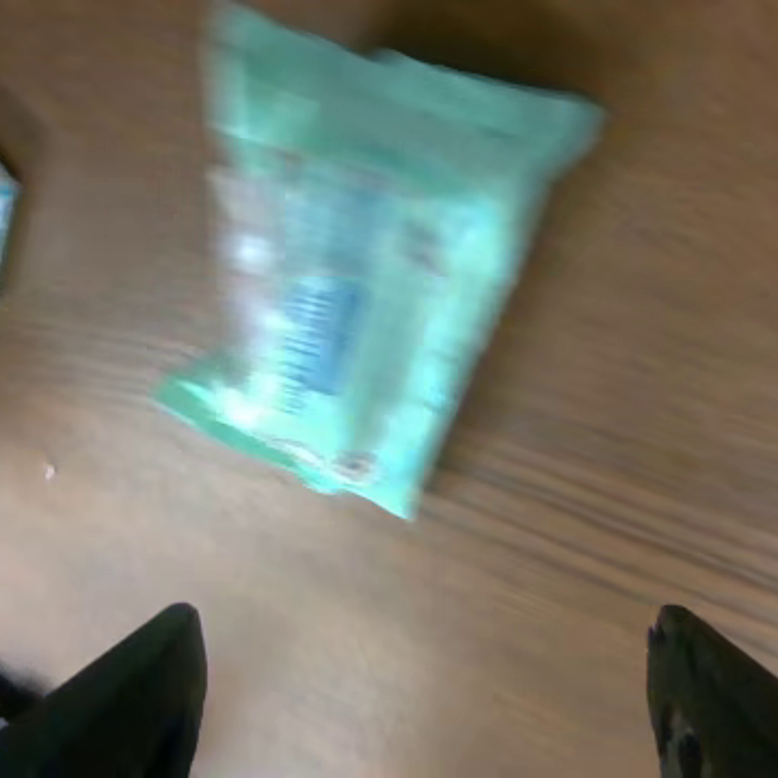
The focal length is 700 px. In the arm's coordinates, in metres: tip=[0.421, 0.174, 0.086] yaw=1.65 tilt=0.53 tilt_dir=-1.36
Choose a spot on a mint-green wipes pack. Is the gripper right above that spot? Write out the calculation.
Mint-green wipes pack: at (396, 158)
Where the gripper would land: (617, 371)
Error right in the image ≈ -0.041 m
Error up in the image ≈ 0.050 m
Image right, in the arm's axes = (cos(yaw), sin(yaw)) = (cos(1.65), sin(1.65)) = (-0.079, 0.997)
Image up, in the arm's axes = (-sin(yaw), cos(yaw)) = (-0.997, -0.079)
Move = error right × image right + error up × image up = -0.041 × (-0.079, 0.997) + 0.050 × (-0.997, -0.079) = (-0.047, -0.045) m
Goal = tip + move = (0.421, 0.174) + (-0.047, -0.045) = (0.374, 0.129) m
Length of the move = √((-0.047)² + (-0.045)²) = 0.065 m
Lined up (within 0.02 m)? 0.065 ≥ 0.02, so no
